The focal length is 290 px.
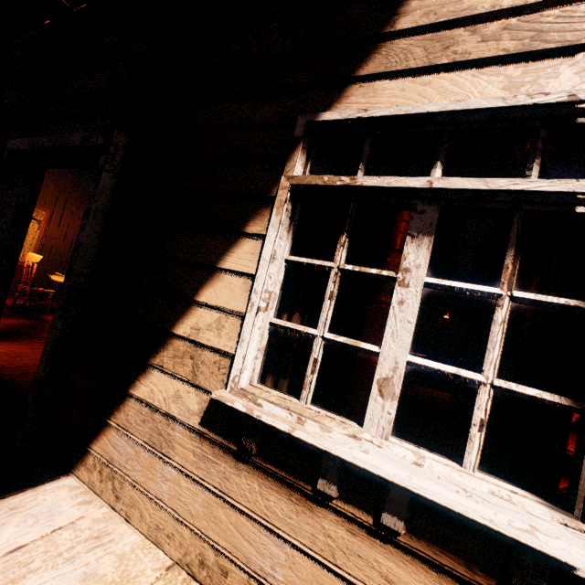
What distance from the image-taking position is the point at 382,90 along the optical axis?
1.40 meters

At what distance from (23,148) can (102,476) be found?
2.93 meters

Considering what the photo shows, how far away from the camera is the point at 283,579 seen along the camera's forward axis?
122cm

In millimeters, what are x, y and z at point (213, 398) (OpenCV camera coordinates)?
(-412, 554, 1522)

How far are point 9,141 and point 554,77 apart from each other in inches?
165

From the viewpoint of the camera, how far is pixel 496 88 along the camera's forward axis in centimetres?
118

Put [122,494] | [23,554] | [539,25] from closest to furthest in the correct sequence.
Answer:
[539,25] < [23,554] < [122,494]

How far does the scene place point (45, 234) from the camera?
821cm

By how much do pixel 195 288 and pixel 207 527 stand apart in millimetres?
1196

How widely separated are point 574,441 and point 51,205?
11603 millimetres

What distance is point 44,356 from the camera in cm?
201

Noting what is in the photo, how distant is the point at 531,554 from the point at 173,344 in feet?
5.57

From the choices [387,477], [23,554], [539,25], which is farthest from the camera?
[23,554]

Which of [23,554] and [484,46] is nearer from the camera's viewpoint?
[484,46]

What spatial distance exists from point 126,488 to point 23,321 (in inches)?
214

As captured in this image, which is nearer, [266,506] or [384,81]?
[266,506]

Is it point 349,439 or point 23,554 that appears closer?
point 349,439

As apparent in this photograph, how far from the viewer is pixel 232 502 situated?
1363 mm

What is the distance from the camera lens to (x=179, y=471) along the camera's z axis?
1.54 metres

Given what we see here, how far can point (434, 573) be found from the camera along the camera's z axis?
3.34ft

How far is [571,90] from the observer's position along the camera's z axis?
3.42ft

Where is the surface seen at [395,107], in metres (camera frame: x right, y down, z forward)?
(0.46, -0.83, 1.31)

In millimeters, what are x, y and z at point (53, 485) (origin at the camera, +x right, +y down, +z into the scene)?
(-1433, 1159, 1754)
